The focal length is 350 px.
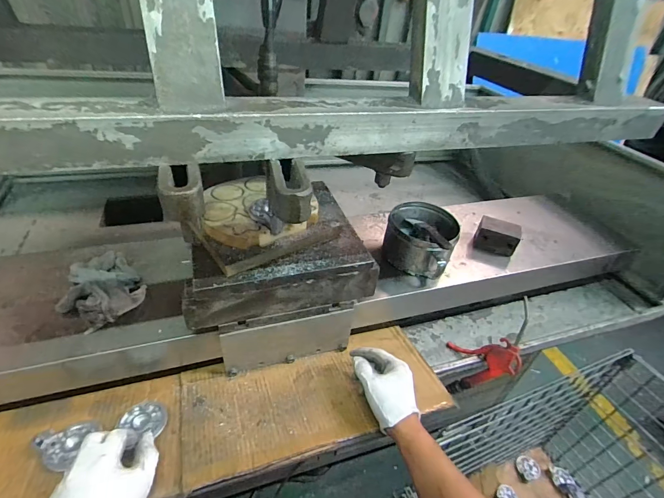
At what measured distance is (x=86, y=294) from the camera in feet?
1.745

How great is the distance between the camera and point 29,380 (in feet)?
1.597

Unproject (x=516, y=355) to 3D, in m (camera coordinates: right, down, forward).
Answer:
(0.331, 0.190, 0.631)

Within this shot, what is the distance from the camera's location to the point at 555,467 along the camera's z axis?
3.864 ft

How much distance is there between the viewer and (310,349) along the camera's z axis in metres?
0.617

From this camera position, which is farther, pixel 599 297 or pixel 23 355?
pixel 599 297

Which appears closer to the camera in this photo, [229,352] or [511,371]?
[229,352]

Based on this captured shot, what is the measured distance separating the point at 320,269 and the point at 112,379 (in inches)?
14.47

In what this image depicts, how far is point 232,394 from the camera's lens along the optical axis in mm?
543

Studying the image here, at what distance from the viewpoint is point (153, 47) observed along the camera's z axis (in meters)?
0.260

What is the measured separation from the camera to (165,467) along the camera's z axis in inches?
17.83

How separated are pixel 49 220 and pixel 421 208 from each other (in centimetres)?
90.2

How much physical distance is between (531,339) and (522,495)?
0.703 meters

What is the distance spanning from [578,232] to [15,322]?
116.3 cm

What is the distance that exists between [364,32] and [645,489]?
1.410 metres

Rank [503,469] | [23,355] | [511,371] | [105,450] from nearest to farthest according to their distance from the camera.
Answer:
[105,450], [23,355], [511,371], [503,469]

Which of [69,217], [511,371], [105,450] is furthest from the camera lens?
[69,217]

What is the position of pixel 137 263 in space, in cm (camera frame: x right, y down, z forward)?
(-33.9, 2.5, 61.3)

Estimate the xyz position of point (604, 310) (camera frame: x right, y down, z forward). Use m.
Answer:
(0.683, 0.154, 0.880)

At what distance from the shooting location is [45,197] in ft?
3.206

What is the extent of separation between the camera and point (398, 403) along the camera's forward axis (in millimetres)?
487

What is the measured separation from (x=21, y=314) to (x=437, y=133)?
2.063 feet
